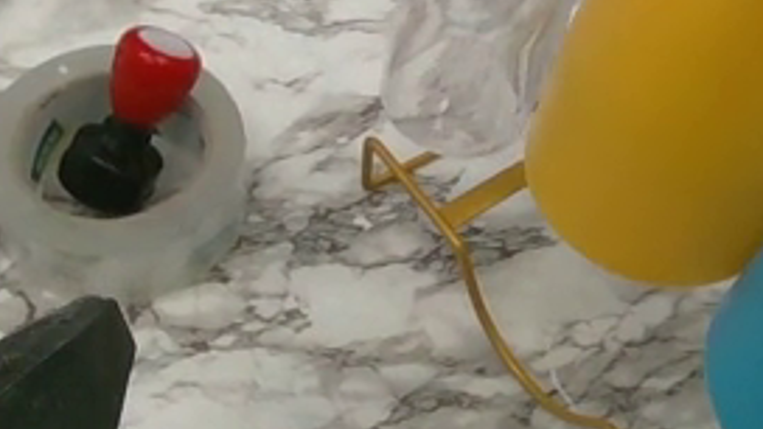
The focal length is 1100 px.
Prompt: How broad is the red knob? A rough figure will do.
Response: Close to 3 centimetres.

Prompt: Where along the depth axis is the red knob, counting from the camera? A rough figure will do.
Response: I'd estimate 45 centimetres.

